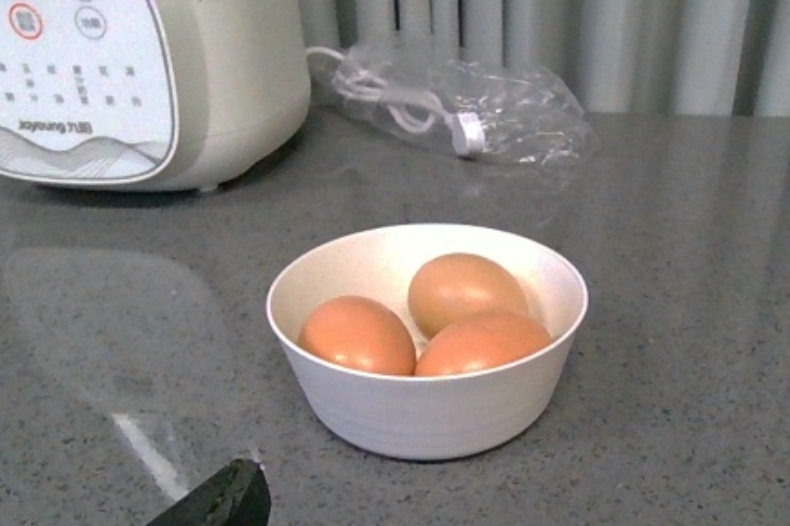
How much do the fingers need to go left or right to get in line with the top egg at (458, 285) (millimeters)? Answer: left: 21 mm
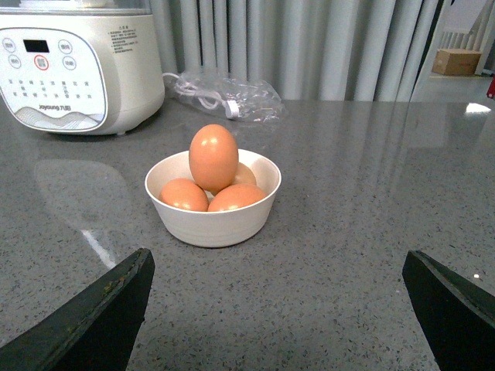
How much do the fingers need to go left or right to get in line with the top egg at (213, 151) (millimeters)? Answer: left: 37 mm
